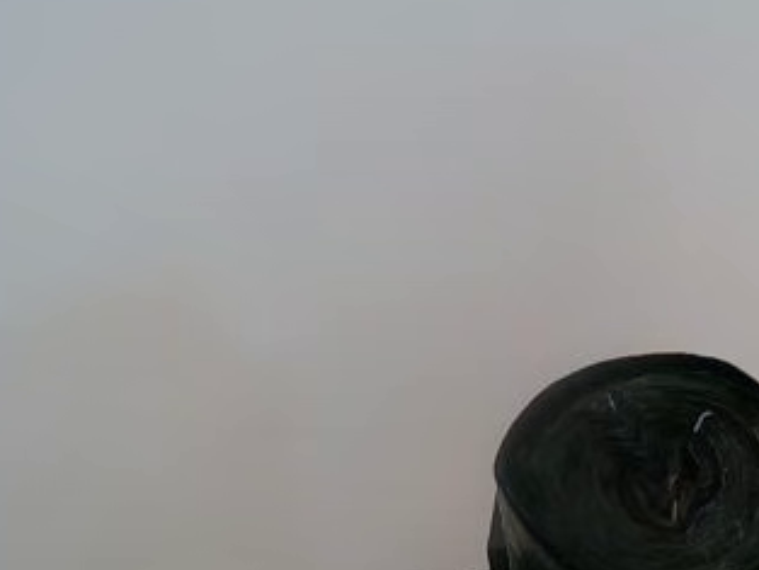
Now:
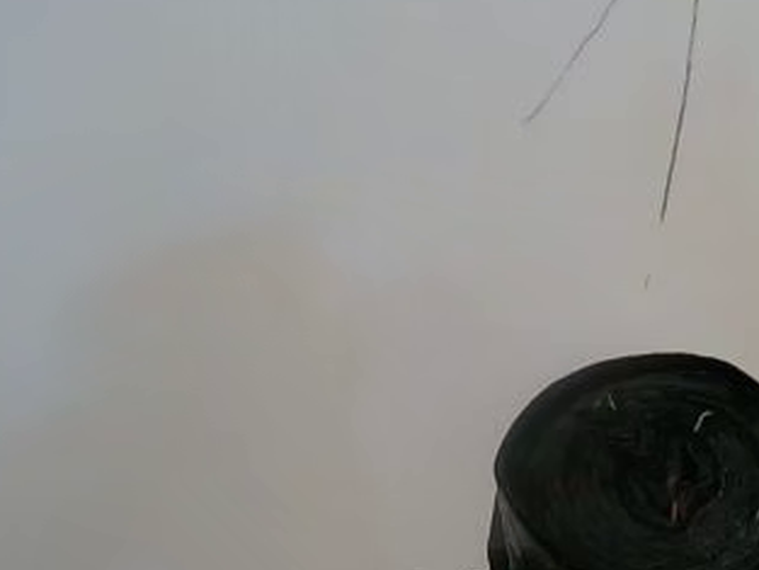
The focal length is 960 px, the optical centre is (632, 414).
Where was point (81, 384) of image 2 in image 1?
out of view
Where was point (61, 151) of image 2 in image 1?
out of view
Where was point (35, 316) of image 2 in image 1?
out of view
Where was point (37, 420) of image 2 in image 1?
out of view
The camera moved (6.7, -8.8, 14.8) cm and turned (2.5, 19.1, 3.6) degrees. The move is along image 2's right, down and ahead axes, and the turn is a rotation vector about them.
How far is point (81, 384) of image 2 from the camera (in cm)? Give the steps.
In image 1: out of view, so can't triangulate
Depth ≈ 22.6 cm
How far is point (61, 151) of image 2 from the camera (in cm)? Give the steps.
In image 1: out of view, so can't triangulate
Depth ≈ 19.9 cm
